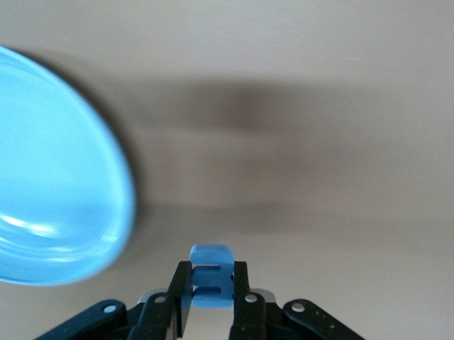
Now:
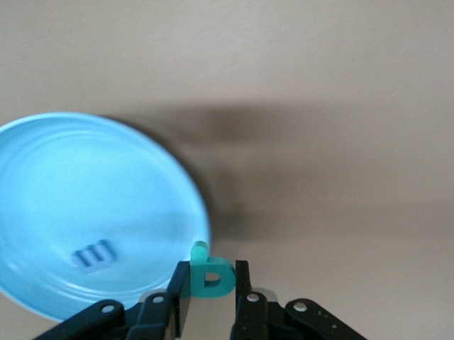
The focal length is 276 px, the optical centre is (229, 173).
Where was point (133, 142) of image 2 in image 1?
[48, 84]
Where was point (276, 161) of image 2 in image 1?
[213, 123]
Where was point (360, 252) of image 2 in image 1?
[302, 235]
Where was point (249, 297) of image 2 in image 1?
on the gripper
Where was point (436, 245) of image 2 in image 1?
[385, 236]
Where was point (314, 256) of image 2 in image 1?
[253, 234]
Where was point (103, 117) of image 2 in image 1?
[19, 51]
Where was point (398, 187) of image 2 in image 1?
[349, 168]
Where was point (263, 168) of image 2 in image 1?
[199, 131]
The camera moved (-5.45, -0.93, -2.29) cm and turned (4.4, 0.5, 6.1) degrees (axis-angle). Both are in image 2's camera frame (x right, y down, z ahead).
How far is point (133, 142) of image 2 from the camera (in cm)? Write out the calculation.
Same point in image 1: (48, 84)
Lens distortion: small
Without the rotation = (48, 84) rotated by (-4.4, -0.5, -6.1) degrees = (41, 126)
Disparity in x = 41 - 133 = -92 px
Pixels from centre = 41 - 229 = -188 px
Depth = (focal length * move right - pixels from centre * move ahead) / disparity = (276 * (-5.45) - (-188) * (-2.29)) / (-92) = (-1504.2 - 430.52) / (-92) = -1934.72 / (-92) = 21.0 cm
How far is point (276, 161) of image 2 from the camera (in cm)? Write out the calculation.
Same point in image 1: (213, 123)
Lens distortion: small
Without the rotation = (213, 123) rotated by (-4.4, -0.5, -6.1) degrees = (207, 147)
Disparity in x = 207 - 276 = -69 px
Pixels from centre = 207 - 229 = -22 px
Depth = (focal length * move right - pixels from centre * move ahead) / disparity = (276 * (-5.45) - (-22) * (-2.29)) / (-69) = (-1504.2 - 50.38) / (-69) = -1554.58 / (-69) = 22.5 cm
